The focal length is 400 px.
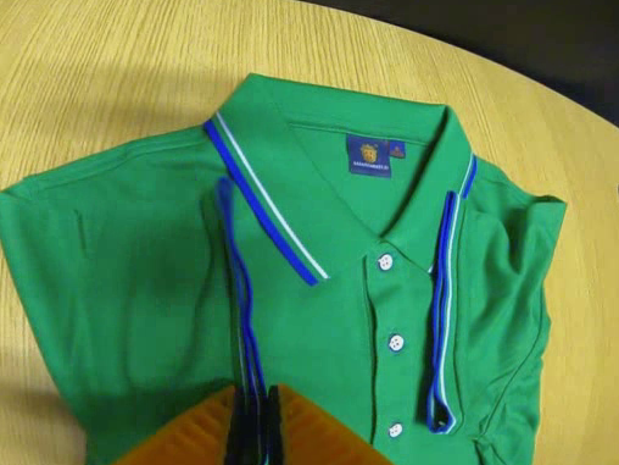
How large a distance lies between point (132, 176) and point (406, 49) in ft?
0.80

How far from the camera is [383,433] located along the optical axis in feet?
0.55

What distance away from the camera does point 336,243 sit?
0.19 metres

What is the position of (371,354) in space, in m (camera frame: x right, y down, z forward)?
(0.031, 0.067, 0.181)

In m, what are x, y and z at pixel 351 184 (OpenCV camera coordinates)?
(0.023, -0.029, 0.209)

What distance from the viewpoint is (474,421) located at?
186 millimetres

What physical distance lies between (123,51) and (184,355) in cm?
19.5

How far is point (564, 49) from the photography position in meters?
0.30

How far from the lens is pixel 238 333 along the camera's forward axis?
0.16 meters

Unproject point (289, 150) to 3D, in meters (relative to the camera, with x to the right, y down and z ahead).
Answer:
(-0.010, -0.047, 0.195)

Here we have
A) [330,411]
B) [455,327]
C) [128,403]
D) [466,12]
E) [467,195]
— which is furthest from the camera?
[466,12]

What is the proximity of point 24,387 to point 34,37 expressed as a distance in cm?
22.9

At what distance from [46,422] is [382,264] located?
7.10 inches

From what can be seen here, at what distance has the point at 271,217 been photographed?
0.18 meters

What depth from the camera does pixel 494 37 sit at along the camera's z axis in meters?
0.30

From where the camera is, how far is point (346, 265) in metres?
0.19

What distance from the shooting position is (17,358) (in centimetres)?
12.3

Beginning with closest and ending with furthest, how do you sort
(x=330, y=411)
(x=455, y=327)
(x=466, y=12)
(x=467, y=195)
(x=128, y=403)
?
(x=128, y=403), (x=330, y=411), (x=455, y=327), (x=467, y=195), (x=466, y=12)

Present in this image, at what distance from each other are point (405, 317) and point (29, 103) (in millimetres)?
239

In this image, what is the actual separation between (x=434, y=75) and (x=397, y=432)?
0.29 m

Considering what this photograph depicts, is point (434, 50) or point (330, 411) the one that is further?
point (434, 50)

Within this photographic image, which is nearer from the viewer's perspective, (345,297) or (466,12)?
(345,297)

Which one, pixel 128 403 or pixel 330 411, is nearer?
pixel 128 403
